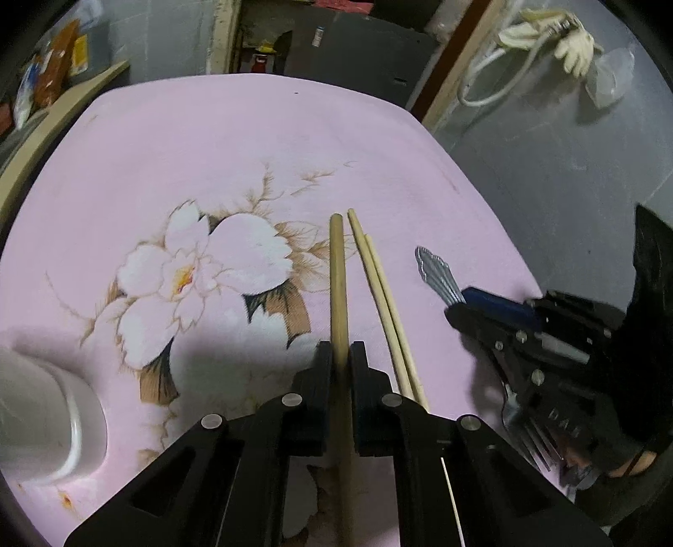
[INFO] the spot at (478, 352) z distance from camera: 6 inches
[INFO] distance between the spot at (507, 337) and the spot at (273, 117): 10 inches
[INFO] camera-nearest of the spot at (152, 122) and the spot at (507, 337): The spot at (507, 337)
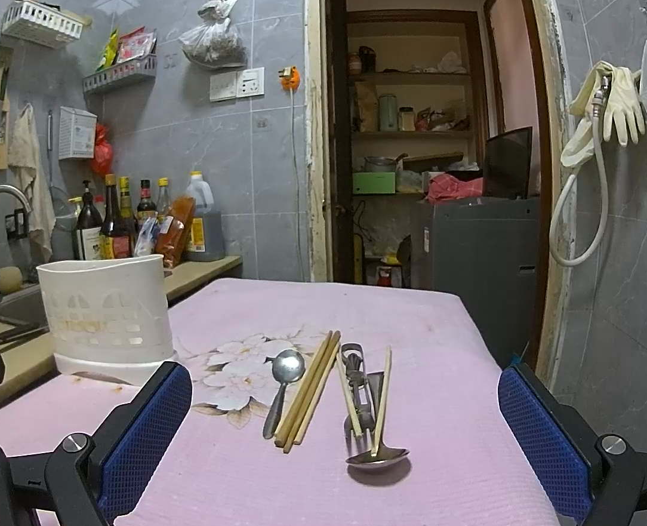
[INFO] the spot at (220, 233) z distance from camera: 40 inches
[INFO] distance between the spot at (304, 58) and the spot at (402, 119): 52 inches
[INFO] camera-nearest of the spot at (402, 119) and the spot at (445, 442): The spot at (445, 442)
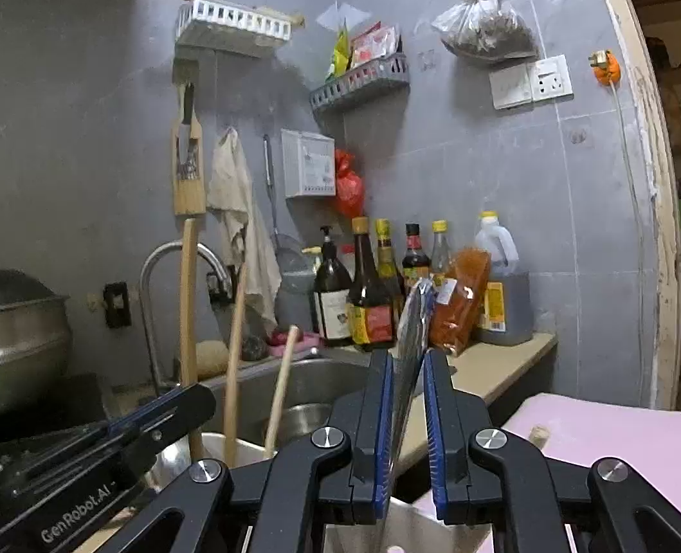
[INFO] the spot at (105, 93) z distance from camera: 25 inches
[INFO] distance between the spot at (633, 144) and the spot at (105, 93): 40 inches
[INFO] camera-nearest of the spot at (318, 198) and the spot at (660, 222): The spot at (660, 222)
